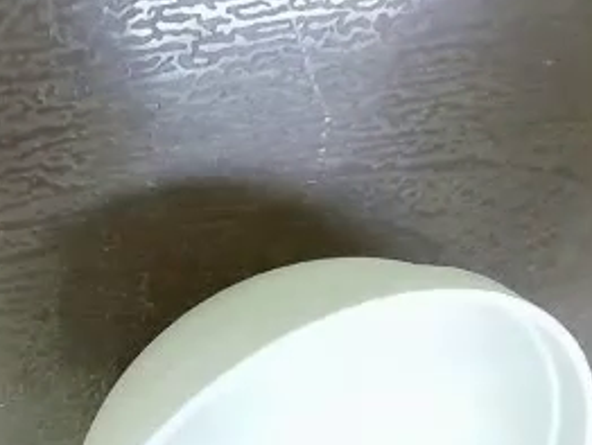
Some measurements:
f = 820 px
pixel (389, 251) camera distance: 7.5 inches
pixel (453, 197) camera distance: 7.5 inches
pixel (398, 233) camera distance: 7.4 inches
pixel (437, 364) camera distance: 6.7 inches
